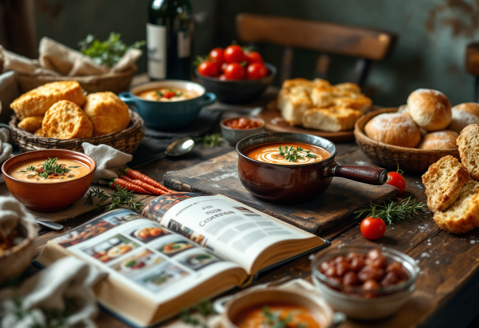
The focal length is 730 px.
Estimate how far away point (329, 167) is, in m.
1.212
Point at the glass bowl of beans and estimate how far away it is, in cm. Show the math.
Location: (364, 279)
Opposite edges: (312, 276), (414, 284)
Size in pixels = sqrt((414 - 312)^2 + (284 - 276)^2) = 102 px
Actual size: about 13.9 cm
Distance = focal length * actual size / size in pixels = 730 * 13.9 / 102 = 99.5 cm
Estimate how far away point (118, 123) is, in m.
1.387
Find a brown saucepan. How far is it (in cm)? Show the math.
Location: (297, 174)
Opposite edges: (239, 166), (387, 175)
Size in pixels = sqrt((387 - 239)^2 + (175 - 166)^2) = 148 px
Actual size: about 24.7 cm
Distance = focal length * actual size / size in pixels = 730 * 24.7 / 148 = 121.8 cm
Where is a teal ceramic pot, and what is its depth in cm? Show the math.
Location: (168, 108)
Opposite edges: (123, 101), (215, 101)
Size in pixels = 215 - 123 = 92 px
Actual size: about 19.8 cm
Distance = focal length * actual size / size in pixels = 730 * 19.8 / 92 = 157.1 cm
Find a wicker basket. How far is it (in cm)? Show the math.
Location: (110, 139)
Opposite edges: (12, 139), (142, 136)
Size in pixels = sqrt((142 - 12)^2 + (139 - 136)^2) = 130 px
Actual size: about 24.2 cm
Distance = focal length * actual size / size in pixels = 730 * 24.2 / 130 = 135.9 cm
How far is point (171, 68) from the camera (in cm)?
177.6
